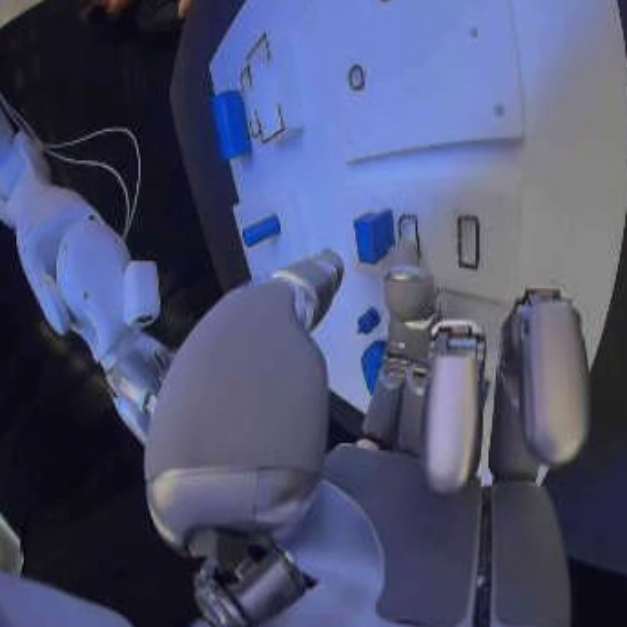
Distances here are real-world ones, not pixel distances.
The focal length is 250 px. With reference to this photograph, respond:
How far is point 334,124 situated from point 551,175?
0.440 ft

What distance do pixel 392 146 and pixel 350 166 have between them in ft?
0.131

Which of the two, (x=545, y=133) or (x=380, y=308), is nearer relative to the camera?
(x=545, y=133)

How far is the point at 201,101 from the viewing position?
0.306 m

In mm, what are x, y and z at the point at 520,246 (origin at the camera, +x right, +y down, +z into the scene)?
(102, -26, 92)

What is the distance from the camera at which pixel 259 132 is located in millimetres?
200

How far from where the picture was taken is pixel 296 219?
22.4 centimetres

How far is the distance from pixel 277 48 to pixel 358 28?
0.072 metres

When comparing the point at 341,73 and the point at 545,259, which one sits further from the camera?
the point at 341,73

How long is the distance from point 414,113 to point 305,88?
0.311 feet

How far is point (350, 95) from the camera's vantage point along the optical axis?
0.424 ft

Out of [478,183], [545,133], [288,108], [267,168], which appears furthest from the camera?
[267,168]

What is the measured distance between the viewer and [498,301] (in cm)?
11.0

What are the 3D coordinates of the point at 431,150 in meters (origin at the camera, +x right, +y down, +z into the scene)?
(0.061, -0.071, 0.111)

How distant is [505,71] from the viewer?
6.5 cm

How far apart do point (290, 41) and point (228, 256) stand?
0.321m

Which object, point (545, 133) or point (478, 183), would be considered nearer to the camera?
point (545, 133)

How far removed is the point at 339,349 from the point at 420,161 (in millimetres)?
182

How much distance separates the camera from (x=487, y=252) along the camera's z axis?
0.105m

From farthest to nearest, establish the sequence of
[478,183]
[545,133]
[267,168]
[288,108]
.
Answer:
1. [267,168]
2. [288,108]
3. [478,183]
4. [545,133]

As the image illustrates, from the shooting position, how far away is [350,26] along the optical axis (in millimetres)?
109

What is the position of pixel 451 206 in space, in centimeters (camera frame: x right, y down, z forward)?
(7.2, -4.6, 11.3)

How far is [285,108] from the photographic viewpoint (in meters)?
0.164
